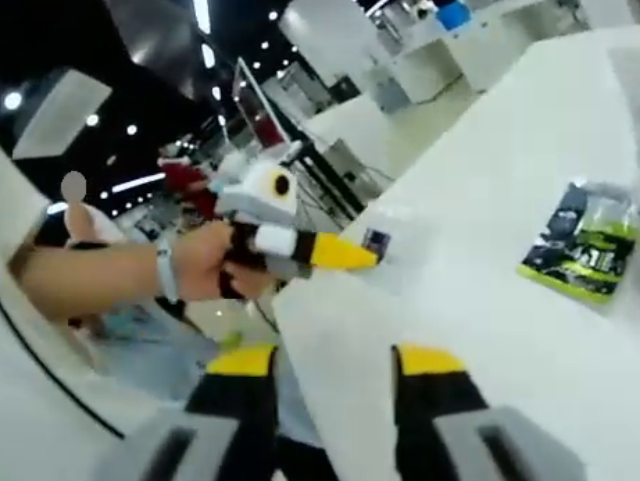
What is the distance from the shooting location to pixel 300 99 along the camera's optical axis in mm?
4777

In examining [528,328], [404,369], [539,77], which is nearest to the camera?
[404,369]

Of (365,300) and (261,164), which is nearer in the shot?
(261,164)

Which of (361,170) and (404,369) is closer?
(404,369)

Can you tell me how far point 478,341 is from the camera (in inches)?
9.36

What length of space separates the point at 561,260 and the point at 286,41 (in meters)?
5.46

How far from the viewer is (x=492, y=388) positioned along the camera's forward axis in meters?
0.19

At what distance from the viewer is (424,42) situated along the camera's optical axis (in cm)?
250.6

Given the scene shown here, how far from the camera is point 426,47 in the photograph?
282.7 centimetres

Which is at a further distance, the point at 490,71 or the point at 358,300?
the point at 490,71

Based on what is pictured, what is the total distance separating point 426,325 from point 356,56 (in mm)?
4546

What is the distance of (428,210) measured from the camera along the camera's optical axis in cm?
45.1

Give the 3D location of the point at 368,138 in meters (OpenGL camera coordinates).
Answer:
(0.349, 0.738, -1.998)

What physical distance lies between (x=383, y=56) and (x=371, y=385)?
168.74 inches

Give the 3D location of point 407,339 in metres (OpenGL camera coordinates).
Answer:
(0.096, -0.113, -0.303)

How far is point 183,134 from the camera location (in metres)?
4.27

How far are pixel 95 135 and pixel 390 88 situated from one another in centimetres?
429.3

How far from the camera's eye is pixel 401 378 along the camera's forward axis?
0.264 feet

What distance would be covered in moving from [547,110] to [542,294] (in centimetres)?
39.5

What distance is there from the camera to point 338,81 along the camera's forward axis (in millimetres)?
4183

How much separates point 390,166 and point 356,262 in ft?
6.70

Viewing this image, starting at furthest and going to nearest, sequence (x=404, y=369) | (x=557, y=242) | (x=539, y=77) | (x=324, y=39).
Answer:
(x=324, y=39), (x=539, y=77), (x=557, y=242), (x=404, y=369)

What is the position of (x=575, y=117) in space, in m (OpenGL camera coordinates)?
(0.423, 0.196, -0.309)
